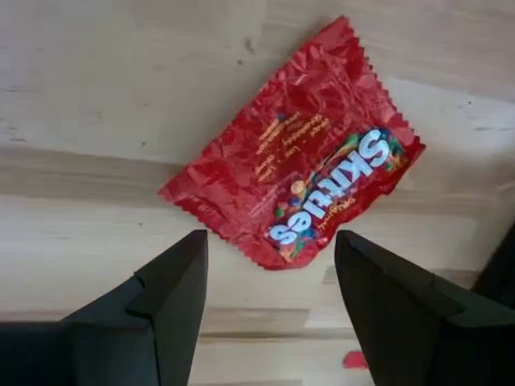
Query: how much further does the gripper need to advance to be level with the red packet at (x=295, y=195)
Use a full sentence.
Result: Along the gripper's pointing direction, the red packet at (x=295, y=195) lies ahead of the fingertips by 0.029 m.
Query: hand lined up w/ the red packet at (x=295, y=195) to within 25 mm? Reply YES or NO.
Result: YES.
